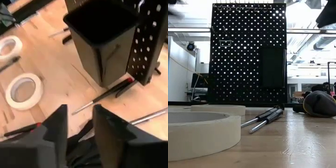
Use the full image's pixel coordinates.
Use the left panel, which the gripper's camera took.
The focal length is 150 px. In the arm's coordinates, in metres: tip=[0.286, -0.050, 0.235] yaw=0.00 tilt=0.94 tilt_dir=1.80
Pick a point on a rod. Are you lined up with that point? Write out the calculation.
Rod: at (159, 113)
Where the gripper would land if lowered vertically: (106, 153)
Gap right in the image ≈ 0.122 m
Gap up in the image ≈ 0.074 m
Image right, in the arm's axes = (cos(yaw), sin(yaw)) = (cos(0.00), sin(0.00)) = (1.000, 0.000)
Image up, in the arm's axes = (-sin(yaw), cos(yaw)) = (0.000, 1.000)
Move = gap right × image right + gap up × image up = 0.122 × (1.000, 0.000) + 0.074 × (0.000, 1.000) = (0.122, 0.074) m
New position = tip + move = (0.286, -0.050) + (0.122, 0.074) = (0.408, 0.024) m
Length of the move = √(0.122² + 0.074²) = 0.143 m
Lined up (within 0.02 m)? 0.143 ≥ 0.02, so no
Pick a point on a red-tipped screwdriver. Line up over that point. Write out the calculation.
Red-tipped screwdriver: at (103, 95)
Where the gripper would land if lowered vertically: (106, 153)
Gap right in the image ≈ 0.010 m
Gap up in the image ≈ 0.131 m
Image right, in the arm's axes = (cos(yaw), sin(yaw)) = (cos(0.00), sin(0.00)) = (1.000, 0.000)
Image up, in the arm's axes = (-sin(yaw), cos(yaw)) = (0.000, 1.000)
Move = gap right × image right + gap up × image up = 0.010 × (1.000, 0.000) + 0.131 × (0.000, 1.000) = (0.010, 0.131) m
New position = tip + move = (0.286, -0.050) + (0.010, 0.131) = (0.296, 0.081) m
Length of the move = √(0.010² + 0.131²) = 0.131 m
Lined up to begin with (within 0.02 m)? 0.131 ≥ 0.02, so no
